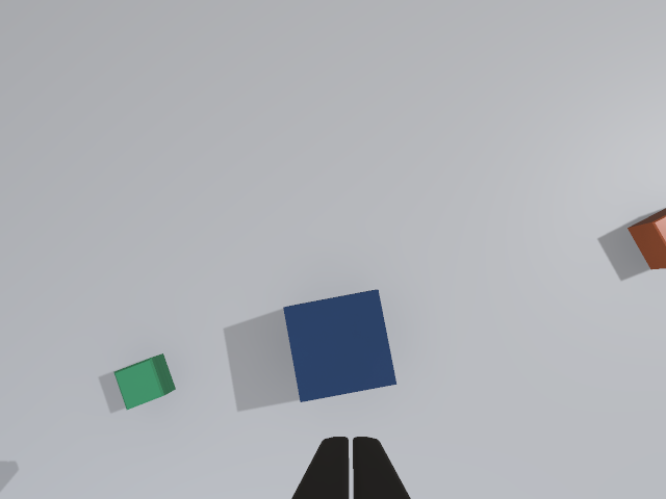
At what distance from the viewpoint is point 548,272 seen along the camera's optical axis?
317 millimetres

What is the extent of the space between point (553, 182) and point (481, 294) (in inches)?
3.12

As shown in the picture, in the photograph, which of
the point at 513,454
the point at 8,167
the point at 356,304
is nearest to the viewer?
the point at 356,304

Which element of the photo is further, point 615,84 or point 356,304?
point 615,84

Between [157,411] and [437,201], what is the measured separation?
204mm

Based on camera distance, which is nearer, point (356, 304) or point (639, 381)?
point (356, 304)

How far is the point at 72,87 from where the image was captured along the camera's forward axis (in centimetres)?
33.3

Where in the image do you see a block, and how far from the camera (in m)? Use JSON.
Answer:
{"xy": [339, 345], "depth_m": 0.266}

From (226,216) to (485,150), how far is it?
0.159 metres

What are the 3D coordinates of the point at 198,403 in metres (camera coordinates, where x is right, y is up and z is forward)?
(-0.078, -0.090, 0.315)

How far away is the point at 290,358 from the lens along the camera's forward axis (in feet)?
1.038

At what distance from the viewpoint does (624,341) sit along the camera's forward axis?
1.025 ft

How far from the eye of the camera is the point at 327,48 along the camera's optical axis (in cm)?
33.1

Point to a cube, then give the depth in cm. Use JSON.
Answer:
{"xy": [145, 381], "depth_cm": 29.5}

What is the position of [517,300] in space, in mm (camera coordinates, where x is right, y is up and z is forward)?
(107, -30, 316)

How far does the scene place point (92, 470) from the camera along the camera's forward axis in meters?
0.314

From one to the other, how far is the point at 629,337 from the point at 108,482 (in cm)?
31.1

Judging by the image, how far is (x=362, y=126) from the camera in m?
0.326

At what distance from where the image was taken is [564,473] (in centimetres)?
30.7
